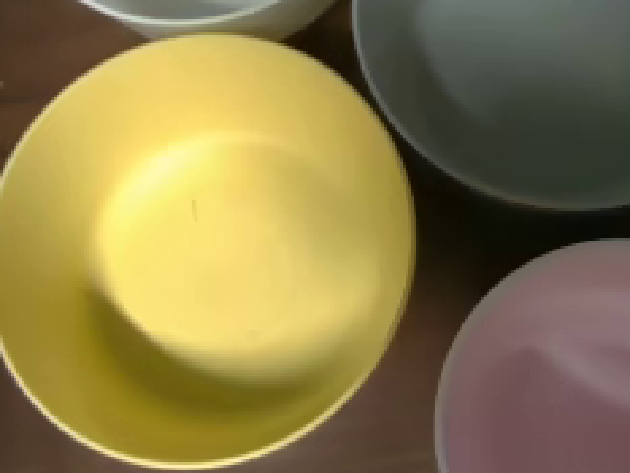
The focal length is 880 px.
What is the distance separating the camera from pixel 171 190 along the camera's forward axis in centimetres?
28.4

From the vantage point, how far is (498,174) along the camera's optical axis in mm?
272

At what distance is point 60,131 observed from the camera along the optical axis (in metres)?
0.254

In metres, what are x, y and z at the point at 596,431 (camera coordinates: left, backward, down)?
(-0.080, -0.249, 0.055)

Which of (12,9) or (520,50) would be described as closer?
(520,50)

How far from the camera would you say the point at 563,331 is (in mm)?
241

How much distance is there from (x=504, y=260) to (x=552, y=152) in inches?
1.48

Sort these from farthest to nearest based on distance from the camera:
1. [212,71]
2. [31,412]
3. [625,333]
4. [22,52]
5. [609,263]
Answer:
[22,52] → [31,412] → [212,71] → [625,333] → [609,263]

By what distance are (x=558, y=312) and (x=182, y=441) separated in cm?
10.7

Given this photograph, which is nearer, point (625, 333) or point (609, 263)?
point (609, 263)

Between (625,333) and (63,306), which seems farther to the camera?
(63,306)

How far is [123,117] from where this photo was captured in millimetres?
264

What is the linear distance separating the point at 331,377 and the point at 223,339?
1.51 inches

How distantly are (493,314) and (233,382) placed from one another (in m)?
0.106

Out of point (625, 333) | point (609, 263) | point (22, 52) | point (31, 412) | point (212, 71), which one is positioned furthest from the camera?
point (22, 52)

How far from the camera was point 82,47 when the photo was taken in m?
0.307

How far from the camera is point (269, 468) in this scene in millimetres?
262

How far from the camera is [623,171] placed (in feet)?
0.871

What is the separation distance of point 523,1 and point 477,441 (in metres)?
0.143

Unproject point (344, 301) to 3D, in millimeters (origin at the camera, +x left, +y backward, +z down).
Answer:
(-9, -269, 20)

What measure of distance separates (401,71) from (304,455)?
0.387 ft

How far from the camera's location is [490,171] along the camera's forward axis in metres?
0.272

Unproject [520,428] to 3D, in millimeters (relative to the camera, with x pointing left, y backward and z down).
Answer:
(-59, -251, 55)
